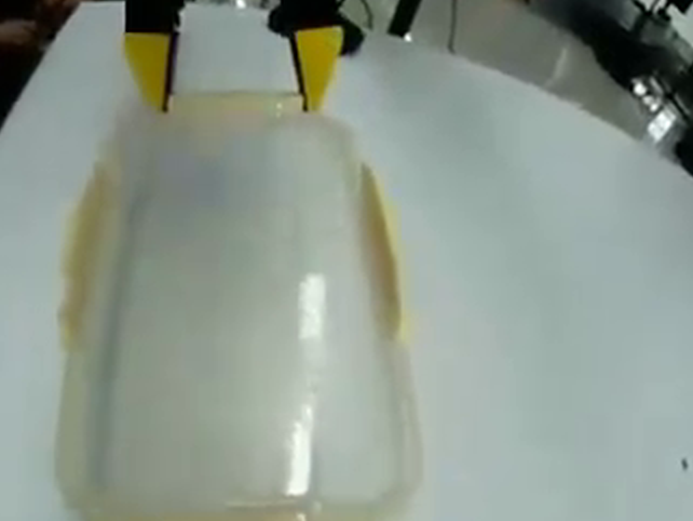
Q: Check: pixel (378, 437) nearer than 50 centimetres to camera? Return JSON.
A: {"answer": true}
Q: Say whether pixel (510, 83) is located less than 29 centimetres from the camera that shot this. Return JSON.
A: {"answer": false}
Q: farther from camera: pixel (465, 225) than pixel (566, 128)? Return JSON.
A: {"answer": false}
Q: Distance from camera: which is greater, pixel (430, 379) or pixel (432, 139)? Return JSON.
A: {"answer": "pixel (432, 139)"}
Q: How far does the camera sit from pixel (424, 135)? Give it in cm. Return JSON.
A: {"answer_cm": 40.1}
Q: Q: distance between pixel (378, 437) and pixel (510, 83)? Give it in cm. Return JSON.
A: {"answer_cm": 51.7}
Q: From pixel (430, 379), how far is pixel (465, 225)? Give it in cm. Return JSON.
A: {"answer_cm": 13.6}
